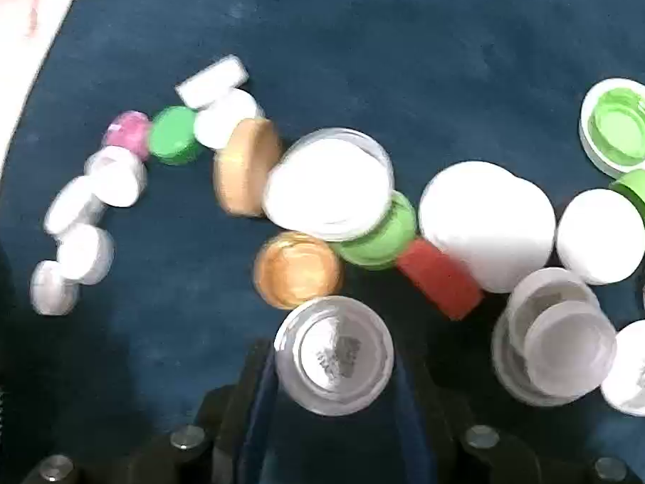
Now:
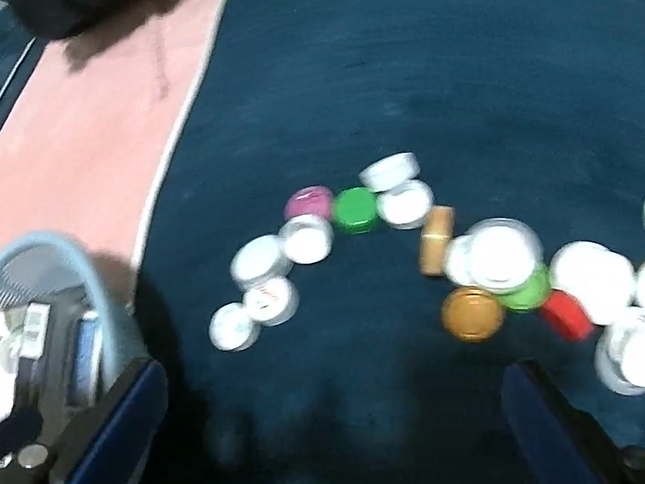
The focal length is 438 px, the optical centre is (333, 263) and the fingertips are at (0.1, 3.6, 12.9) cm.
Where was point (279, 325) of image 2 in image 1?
[95, 284]
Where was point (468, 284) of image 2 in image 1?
[290, 227]
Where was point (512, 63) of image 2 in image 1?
out of view
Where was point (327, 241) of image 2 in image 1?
[136, 178]
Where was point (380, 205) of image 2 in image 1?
[196, 125]
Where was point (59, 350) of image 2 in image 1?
out of view
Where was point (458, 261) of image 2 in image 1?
[273, 194]
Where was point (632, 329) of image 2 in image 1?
[544, 301]
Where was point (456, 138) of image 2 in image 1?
[305, 33]
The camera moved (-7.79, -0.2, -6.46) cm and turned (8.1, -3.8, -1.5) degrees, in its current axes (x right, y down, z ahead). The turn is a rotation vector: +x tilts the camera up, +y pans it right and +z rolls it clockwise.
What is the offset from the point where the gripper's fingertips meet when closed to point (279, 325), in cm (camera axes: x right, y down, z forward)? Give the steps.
In image 1: (95, 284)
Lens distortion: too large to triangulate
Depth by eye ≈ 27.1 cm
Right of the camera = (x - centre x) * depth / focal length = (279 - 333) * 27.1 / 438 = -3.3 cm
Down from the camera = (y - centre y) * depth / focal length = (325 - 263) * 27.1 / 438 = 3.8 cm
From the fingertips = (right, down, depth) - fingertips = (-3.3, 3.8, 27.1) - (0.1, 3.6, 12.9) = (-3.4, 0.2, 14.2) cm
If I closed now, would that point be between the fingertips? no
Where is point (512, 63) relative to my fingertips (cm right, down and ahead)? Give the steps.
In image 1: out of view, so can't triangulate
Depth by eye ≈ 27.3 cm
Right of the camera ≈ 12.9 cm
Down from the camera ≈ -14.4 cm
From the fingertips = (right, down, depth) - fingertips = (12.9, -14.4, 27.3) - (0.1, 3.6, 12.9) = (12.8, -18.0, 14.4) cm
If I closed now, would that point be between the fingertips? no
